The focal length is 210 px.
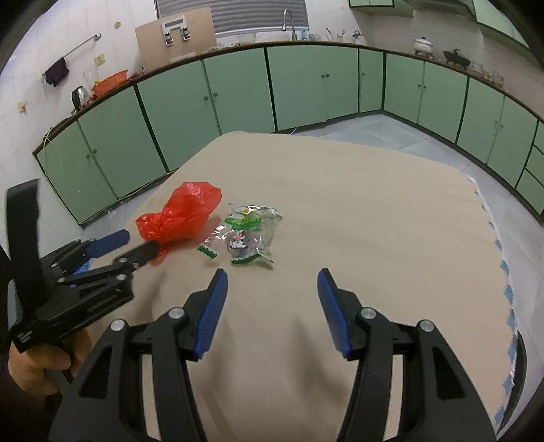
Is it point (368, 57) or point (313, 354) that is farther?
point (368, 57)

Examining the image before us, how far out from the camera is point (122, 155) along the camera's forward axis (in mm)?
1014

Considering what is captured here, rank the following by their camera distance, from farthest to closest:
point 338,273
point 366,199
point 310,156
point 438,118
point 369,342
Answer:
point 438,118 → point 310,156 → point 366,199 → point 338,273 → point 369,342

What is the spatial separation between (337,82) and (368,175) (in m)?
1.610

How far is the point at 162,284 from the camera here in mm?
189

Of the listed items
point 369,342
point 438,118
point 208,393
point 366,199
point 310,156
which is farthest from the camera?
point 438,118

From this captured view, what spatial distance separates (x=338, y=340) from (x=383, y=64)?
2368 mm

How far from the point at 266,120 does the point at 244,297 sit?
57.16 inches

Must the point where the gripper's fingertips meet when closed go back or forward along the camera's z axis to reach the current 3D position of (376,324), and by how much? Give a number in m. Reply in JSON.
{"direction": "back", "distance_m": 0.060}

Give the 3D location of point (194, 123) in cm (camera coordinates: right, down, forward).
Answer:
(-51.1, -63.3, 115.8)

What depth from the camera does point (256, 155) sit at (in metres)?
0.350

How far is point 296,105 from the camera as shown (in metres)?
1.392

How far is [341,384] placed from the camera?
0.370ft

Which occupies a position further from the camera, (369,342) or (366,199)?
(366,199)

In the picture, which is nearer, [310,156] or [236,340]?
[236,340]

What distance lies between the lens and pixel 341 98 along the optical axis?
59.49 inches

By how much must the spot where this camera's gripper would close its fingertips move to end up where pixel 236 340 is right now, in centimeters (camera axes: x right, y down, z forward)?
(-3.1, 5.9, 1.7)

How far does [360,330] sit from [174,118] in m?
1.377

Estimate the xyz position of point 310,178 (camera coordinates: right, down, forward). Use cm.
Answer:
(5.1, -6.1, 28.2)

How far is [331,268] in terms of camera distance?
18.3 centimetres

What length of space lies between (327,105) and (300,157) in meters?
1.514

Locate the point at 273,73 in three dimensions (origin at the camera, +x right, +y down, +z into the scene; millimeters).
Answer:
(-8, -1012, 1158)

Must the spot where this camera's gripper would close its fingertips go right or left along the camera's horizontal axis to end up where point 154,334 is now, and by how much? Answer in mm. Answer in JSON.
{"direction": "left", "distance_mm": 48}

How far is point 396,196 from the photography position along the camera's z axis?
9.34 inches

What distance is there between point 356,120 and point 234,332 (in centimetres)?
203.4

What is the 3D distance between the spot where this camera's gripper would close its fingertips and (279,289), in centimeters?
5.2

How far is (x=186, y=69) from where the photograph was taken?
0.901m
